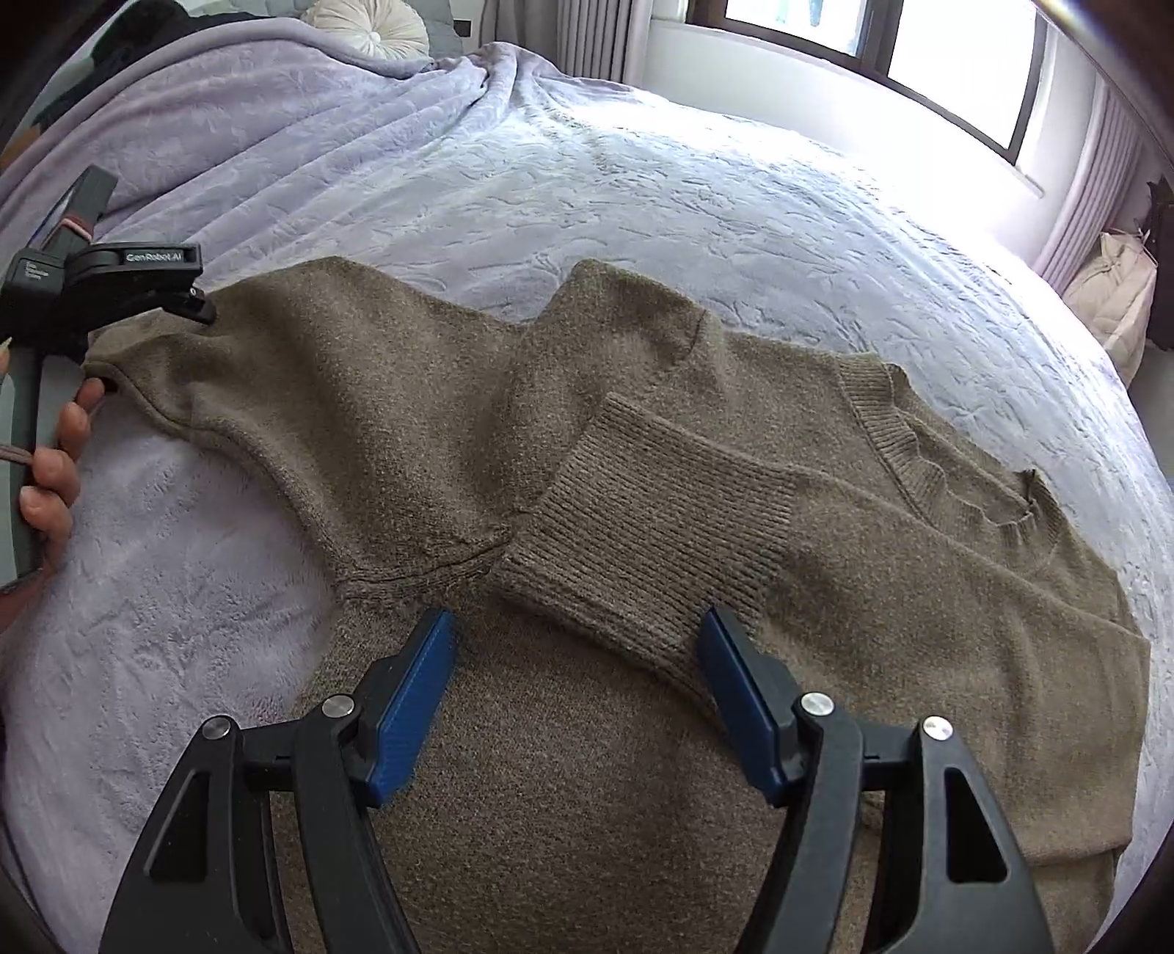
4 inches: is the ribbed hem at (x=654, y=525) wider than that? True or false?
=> false
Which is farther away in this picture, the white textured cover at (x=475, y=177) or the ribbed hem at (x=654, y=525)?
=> The white textured cover is the more distant one.
